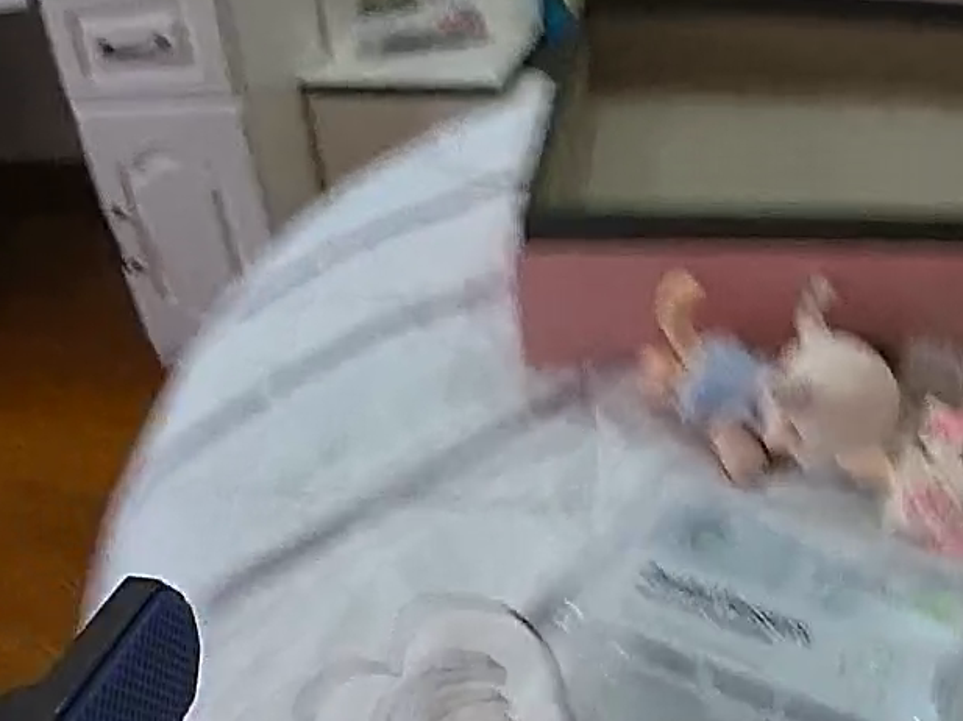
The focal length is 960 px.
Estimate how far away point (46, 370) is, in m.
1.474
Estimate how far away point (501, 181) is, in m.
0.427
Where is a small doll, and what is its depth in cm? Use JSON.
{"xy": [709, 383], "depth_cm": 28.1}
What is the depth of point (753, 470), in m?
0.278
